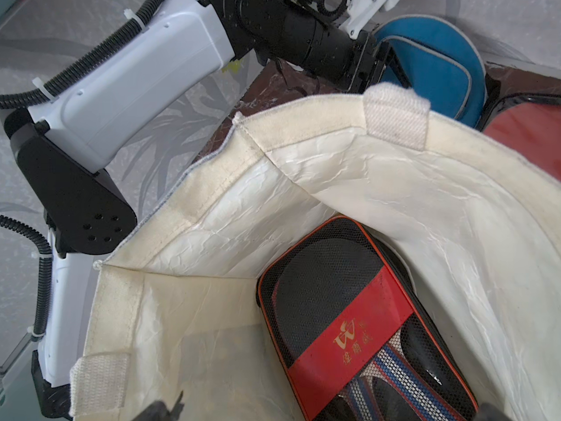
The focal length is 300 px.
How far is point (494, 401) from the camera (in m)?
0.296
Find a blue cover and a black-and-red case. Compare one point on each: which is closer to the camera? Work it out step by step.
Blue cover: at (437, 54), depth ≈ 44.0 cm
Black-and-red case: at (386, 398), depth ≈ 31.6 cm
Comparison: 31.6 < 44.0
Closer to the camera: black-and-red case
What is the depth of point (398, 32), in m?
0.444
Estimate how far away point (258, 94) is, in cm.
64.6
